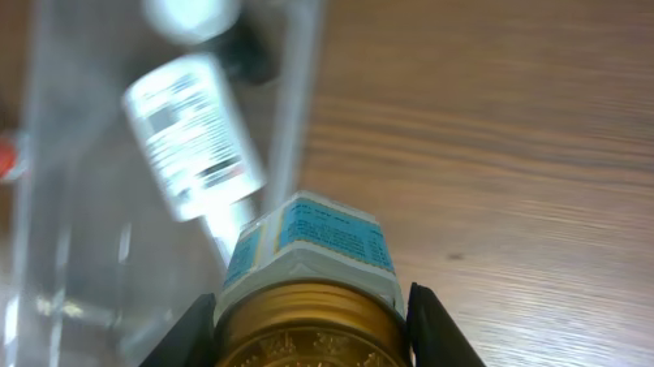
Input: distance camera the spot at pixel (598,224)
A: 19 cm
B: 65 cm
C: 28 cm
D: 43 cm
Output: C
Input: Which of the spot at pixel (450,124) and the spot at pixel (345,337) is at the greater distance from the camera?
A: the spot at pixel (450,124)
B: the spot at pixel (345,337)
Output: A
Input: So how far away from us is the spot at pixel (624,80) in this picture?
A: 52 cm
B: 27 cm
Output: B
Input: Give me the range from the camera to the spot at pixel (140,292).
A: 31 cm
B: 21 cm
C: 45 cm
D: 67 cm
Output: A
